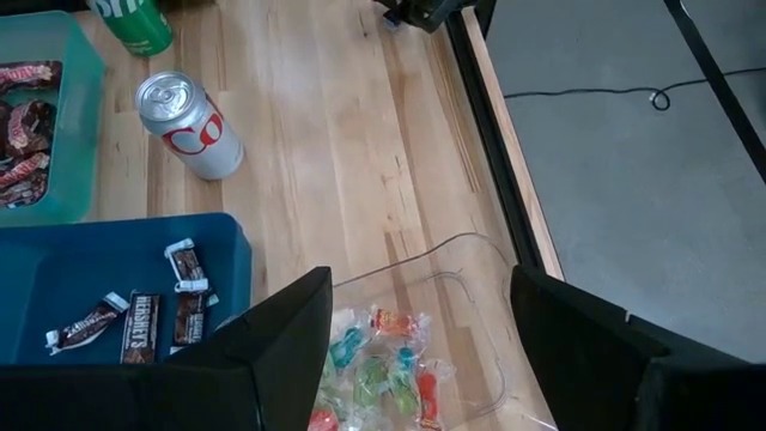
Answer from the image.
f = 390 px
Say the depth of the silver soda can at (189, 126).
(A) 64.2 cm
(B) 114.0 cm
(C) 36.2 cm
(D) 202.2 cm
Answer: C
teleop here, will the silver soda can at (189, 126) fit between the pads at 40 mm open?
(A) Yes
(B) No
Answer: B
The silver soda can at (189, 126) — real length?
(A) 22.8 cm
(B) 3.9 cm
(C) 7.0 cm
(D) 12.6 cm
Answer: D
